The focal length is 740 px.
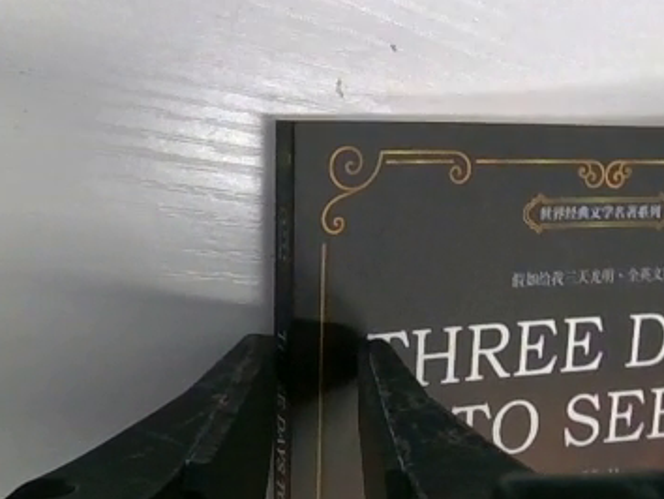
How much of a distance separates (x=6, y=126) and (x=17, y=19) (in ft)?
0.06

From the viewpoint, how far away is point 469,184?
0.490 ft

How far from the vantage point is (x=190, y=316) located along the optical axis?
14.0 cm

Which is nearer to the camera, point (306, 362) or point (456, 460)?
point (456, 460)

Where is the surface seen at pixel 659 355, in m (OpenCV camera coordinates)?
(0.077, 0.025, 0.170)

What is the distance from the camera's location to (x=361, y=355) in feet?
0.46

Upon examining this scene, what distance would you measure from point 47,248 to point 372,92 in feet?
0.22

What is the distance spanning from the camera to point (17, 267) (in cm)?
12.6

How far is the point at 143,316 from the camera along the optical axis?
13.6 centimetres

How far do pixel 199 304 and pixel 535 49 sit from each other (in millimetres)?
91

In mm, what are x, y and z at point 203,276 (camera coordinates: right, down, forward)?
(-24, 5, 140)

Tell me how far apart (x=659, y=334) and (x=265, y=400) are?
95 mm

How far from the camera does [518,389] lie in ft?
0.52

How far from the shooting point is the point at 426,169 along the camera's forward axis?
14.6 cm

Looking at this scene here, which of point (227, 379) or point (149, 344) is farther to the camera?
point (149, 344)

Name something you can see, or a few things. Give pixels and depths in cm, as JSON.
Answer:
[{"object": "book", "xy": [636, 244], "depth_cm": 16.4}]

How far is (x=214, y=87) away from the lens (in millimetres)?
134

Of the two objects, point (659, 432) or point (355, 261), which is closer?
point (355, 261)
